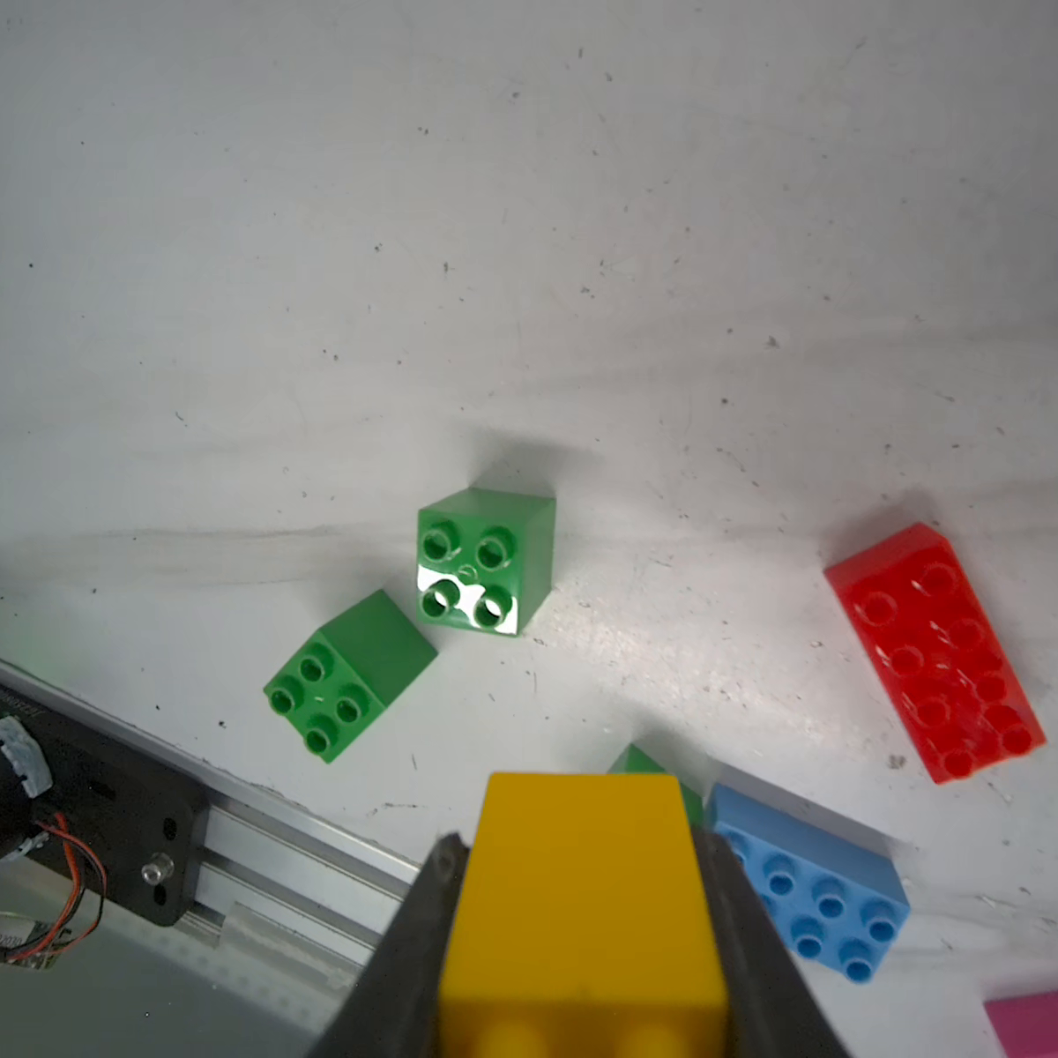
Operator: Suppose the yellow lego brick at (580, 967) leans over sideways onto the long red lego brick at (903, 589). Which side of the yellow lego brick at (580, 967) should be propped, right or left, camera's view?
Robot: Right
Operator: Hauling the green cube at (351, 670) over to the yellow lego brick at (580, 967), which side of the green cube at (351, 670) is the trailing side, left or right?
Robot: Left
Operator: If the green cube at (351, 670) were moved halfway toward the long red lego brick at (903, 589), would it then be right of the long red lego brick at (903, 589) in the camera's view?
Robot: No
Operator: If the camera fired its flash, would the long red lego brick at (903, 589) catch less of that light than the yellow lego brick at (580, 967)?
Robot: Yes
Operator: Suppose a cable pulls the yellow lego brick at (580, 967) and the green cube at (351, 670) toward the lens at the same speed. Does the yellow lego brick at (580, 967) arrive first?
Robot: Yes
